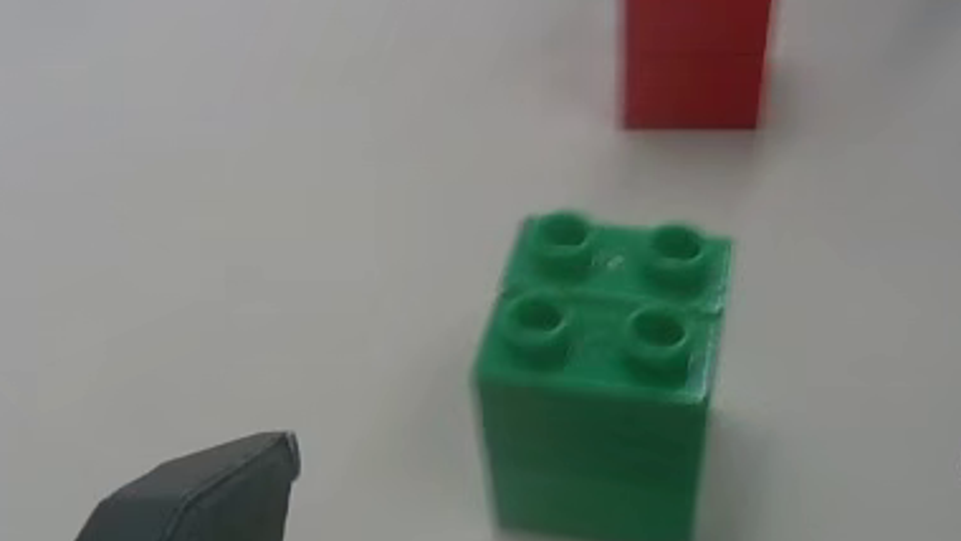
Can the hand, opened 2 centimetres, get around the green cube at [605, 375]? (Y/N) N
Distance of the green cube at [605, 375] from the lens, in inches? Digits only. 5.1
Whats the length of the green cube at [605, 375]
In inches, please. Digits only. 1.9
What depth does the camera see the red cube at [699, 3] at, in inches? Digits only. 7.8
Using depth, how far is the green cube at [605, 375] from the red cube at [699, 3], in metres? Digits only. 0.104
